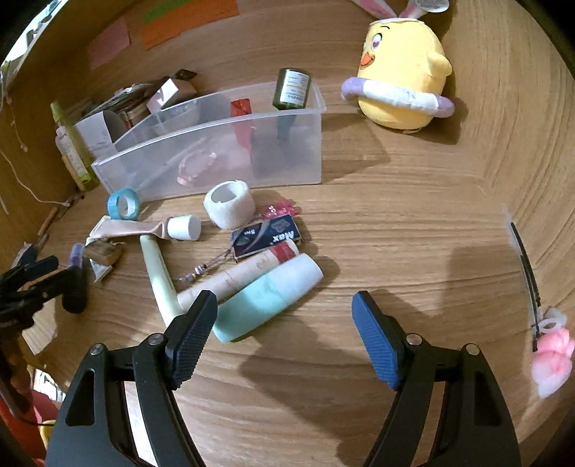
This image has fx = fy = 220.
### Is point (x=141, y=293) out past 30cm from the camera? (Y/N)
N

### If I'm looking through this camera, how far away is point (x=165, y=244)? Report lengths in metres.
About 0.18m

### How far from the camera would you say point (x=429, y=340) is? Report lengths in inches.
About 4in

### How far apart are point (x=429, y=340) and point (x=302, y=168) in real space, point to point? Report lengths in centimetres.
About 17cm

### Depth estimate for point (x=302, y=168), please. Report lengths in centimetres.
About 19cm

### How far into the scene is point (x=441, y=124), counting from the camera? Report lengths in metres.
About 0.26m

